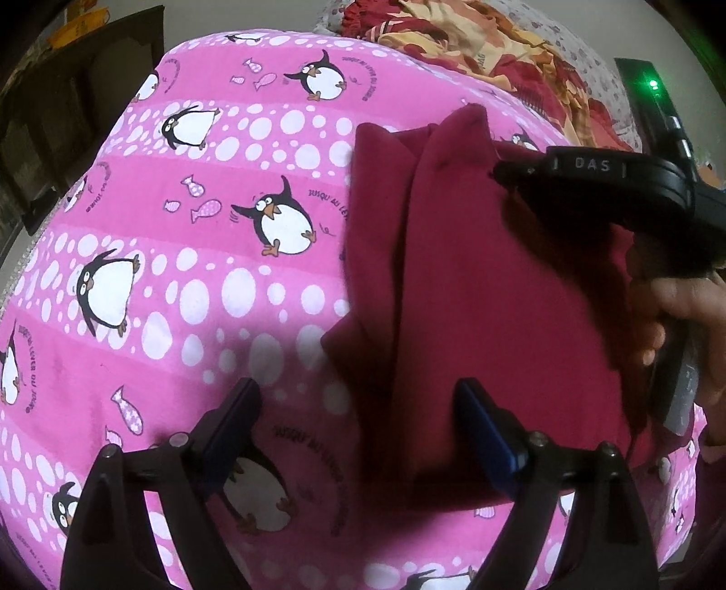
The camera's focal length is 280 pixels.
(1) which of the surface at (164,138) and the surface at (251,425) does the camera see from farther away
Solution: The surface at (164,138) lies farther out.
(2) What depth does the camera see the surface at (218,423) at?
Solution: 7.9 centimetres, roughly.
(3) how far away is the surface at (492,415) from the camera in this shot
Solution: Around 8.5 centimetres.
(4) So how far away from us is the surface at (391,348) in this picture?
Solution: Roughly 11.8 centimetres.
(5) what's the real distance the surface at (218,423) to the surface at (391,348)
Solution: The distance is about 7.5 centimetres.
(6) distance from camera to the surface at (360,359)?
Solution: Roughly 12.1 centimetres from the viewpoint.
